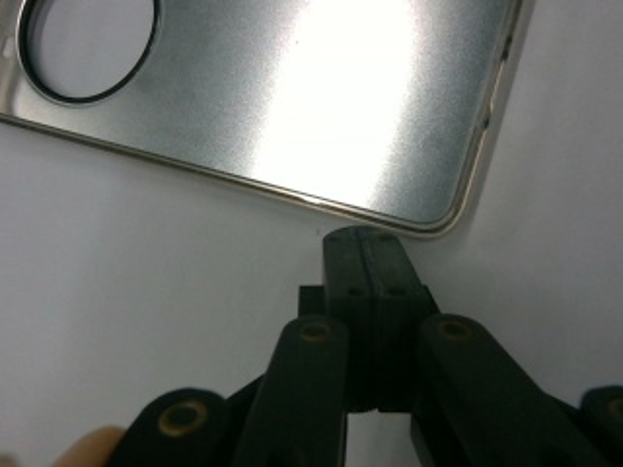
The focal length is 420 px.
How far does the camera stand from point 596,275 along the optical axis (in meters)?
0.10

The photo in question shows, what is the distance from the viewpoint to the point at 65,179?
0.15 m

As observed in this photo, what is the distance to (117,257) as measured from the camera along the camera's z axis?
13.7 centimetres

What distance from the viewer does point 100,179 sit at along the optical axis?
14.1 cm

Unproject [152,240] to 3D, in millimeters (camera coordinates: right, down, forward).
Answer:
(-50, 2, 133)

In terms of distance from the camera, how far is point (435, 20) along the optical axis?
4.50 inches

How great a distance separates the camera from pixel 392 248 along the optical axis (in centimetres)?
9.9

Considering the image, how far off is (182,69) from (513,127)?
3.97 inches

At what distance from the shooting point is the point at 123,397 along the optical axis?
0.431ft

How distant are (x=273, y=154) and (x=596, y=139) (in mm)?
84

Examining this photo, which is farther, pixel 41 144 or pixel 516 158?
pixel 41 144

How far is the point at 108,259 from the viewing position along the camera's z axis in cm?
13.8

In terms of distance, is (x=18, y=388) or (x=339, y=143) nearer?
(x=339, y=143)

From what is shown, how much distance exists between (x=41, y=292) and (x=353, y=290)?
0.12 meters

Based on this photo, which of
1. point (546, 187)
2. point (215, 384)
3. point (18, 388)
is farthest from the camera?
point (18, 388)

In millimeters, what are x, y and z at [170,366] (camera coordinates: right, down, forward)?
(-42, 40, 128)

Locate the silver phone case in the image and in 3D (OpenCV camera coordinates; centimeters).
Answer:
(244, 100), at (-2.0, -4.0, 12.9)

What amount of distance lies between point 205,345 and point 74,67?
107 millimetres
